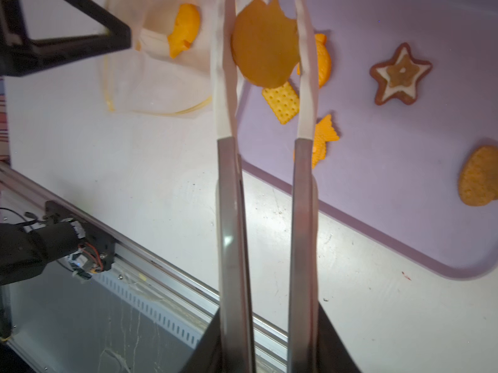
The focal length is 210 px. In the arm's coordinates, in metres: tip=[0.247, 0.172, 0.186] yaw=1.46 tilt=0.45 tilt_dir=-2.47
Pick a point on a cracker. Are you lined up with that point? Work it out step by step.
Cracker: at (281, 101)
Going straight down, the gripper lands at: (319, 208)
Offset right in the picture ≈ -0.048 m
Offset up in the picture ≈ 0.119 m
Picture right, in the arm's axes = (cos(yaw), sin(yaw)) = (cos(1.46), sin(1.46)) = (0.111, 0.994)
Picture up, in the arm's axes = (-sin(yaw), cos(yaw)) = (-0.994, 0.111)
Move = offset right · picture right + offset up · picture up = -0.048 · (0.111, 0.994) + 0.119 · (-0.994, 0.111) = (-0.124, -0.035) m
New position = tip + move = (0.247, 0.172) + (-0.124, -0.035) = (0.123, 0.137) m
Distance to move = √((-0.124)² + (-0.035)²) = 0.129 m
Lined up (within 0.02 m)? 0.129 ≥ 0.02, so no
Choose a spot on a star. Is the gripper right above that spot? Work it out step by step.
Star: at (401, 75)
Going straight down, the gripper lands at: (319, 208)
Offset right in the picture ≈ 0.074 m
Offset up in the picture ≈ 0.133 m
Picture right, in the arm's axes = (cos(yaw), sin(yaw)) = (cos(1.46), sin(1.46)) = (0.111, 0.994)
Picture up, in the arm's axes = (-sin(yaw), cos(yaw)) = (-0.994, 0.111)
Move = offset right · picture right + offset up · picture up = 0.074 · (0.111, 0.994) + 0.133 · (-0.994, 0.111) = (-0.124, 0.088) m
New position = tip + move = (0.247, 0.172) + (-0.124, 0.088) = (0.123, 0.260) m
Distance to move = √((-0.124)² + 0.088²) = 0.152 m
Lined up (within 0.02 m)? 0.152 ≥ 0.02, so no
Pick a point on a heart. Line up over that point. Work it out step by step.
Heart: at (492, 176)
Going straight down, the gripper lands at: (319, 208)
Offset right in the picture ≈ 0.158 m
Offset up in the picture ≈ 0.046 m
Picture right, in the arm's axes = (cos(yaw), sin(yaw)) = (cos(1.46), sin(1.46)) = (0.111, 0.994)
Picture up, in the arm's axes = (-sin(yaw), cos(yaw)) = (-0.994, 0.111)
Move = offset right · picture right + offset up · picture up = 0.158 · (0.111, 0.994) + 0.046 · (-0.994, 0.111) = (-0.028, 0.162) m
New position = tip + move = (0.247, 0.172) + (-0.028, 0.162) = (0.219, 0.334) m
Distance to move = √((-0.028)² + 0.162²) = 0.164 m
Already lined up (within 0.02 m)? 0.164 ≥ 0.02, so no
